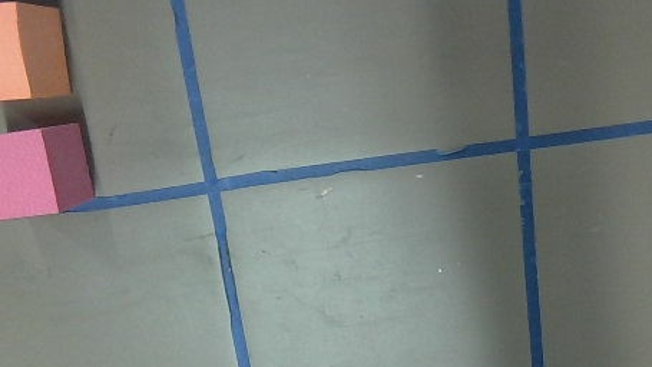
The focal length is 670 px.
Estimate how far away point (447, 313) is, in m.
0.540
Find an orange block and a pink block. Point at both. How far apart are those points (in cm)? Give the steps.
Orange block: at (2, 49), depth ≈ 44.6 cm
Pink block: at (30, 171), depth ≈ 46.7 cm
Gap across the image ≈ 8.0 cm
Depth gap = 46.7 - 44.6 = 2.1 cm
Total distance = √(gap across the image² + depth gap²) = √(8.0² + 2.1²) = 8.3 cm
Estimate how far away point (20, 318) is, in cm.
55.7
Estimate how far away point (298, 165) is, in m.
0.515
